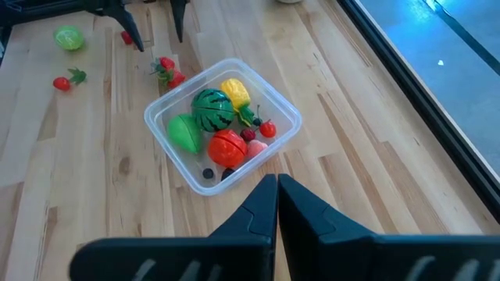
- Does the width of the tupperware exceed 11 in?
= no
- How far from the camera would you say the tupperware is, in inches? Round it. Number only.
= 15
